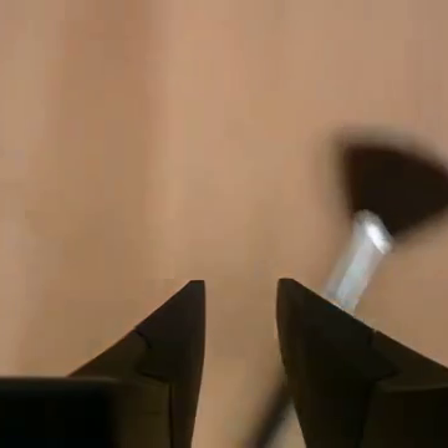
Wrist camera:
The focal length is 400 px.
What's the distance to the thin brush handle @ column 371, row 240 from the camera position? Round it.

Approximately 14 centimetres.

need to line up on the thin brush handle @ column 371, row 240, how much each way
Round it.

5 centimetres to the right / 0 centimetres up.

